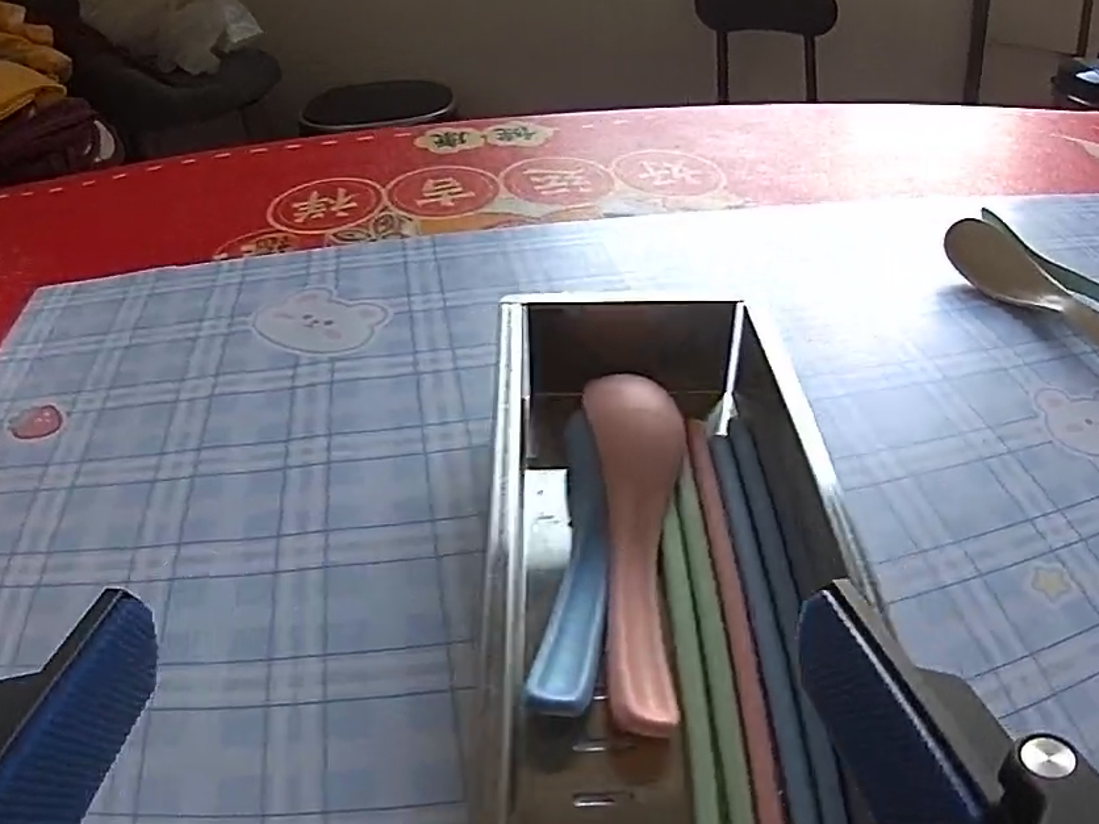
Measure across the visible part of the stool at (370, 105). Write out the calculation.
Real span ≈ 22.6 cm
Endpoints: (301, 112), (453, 97)
Apparent span = √((453 − 301)² + (112 − 97)²) = 153 px
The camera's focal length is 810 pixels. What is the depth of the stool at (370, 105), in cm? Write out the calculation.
Distance from the camera = focal length × real span ÷ apparent span = 810 × 22.6 ÷ 153 = 119.6 cm
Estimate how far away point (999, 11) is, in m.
1.28
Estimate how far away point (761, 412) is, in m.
0.26
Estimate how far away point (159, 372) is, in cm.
34.5
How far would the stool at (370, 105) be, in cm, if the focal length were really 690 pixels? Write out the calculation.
Distance from the camera = focal length × real span ÷ apparent span = 690 × 22.6 ÷ 153 = 101.9 cm
